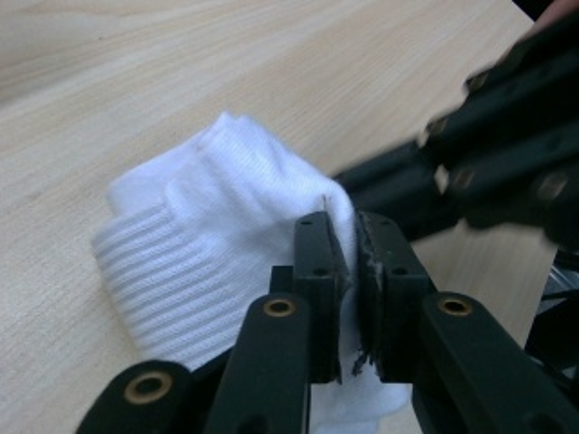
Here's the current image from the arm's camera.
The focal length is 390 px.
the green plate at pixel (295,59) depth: not in the image
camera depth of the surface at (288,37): 8.6 inches
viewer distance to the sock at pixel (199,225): 4.4 inches
